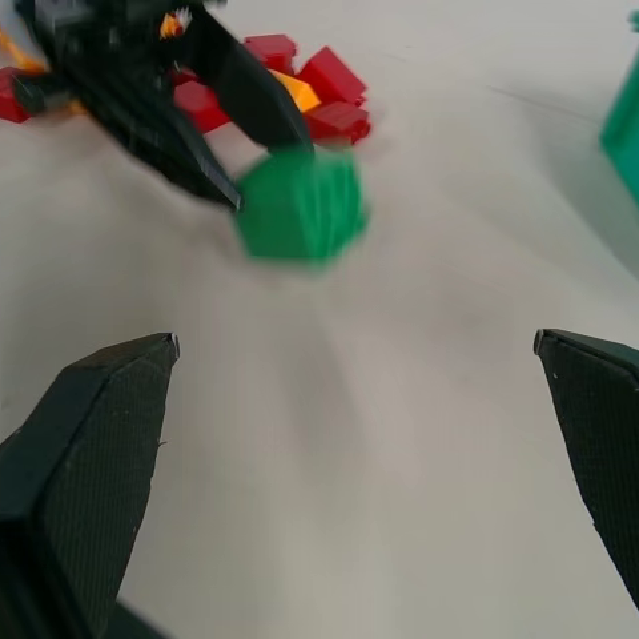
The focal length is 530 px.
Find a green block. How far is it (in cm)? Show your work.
Position in the image: (302, 213)
Edge pixels: (244, 206), (365, 206)
Size in the image = 365 - 244 = 121 px
True size ≈ 4.3 cm
Distance from the camera = focal length · true size / size in the image = 530 · 4.3 / 121 = 18.8 cm
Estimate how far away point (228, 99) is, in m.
0.22
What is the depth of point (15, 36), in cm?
19.2
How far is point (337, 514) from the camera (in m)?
0.16
